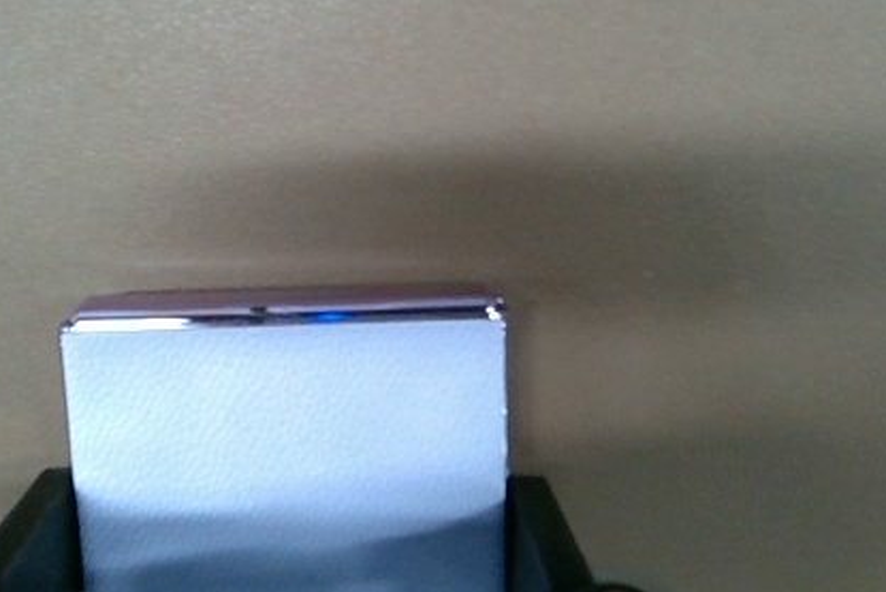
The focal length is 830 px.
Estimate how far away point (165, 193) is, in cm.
15.0
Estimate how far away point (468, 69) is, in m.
0.144
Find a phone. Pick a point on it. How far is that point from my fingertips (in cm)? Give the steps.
Where the fingertips would meet: at (303, 505), depth ~ 16.4 cm
Phone: at (293, 452), depth ~ 13.7 cm
Forward = object depth - fingertip depth = 13.7 - 16.4 = -2.7 cm
Right of the fingertips ~ 0.0 cm
Down from the fingertips ~ -1.9 cm
Total distance = sqrt(forward**2 + right**2 + down**2) = sqrt((-2.7)**2 + 0.0**2 + (-1.9)**2) = 3.3 cm
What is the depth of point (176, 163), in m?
0.149
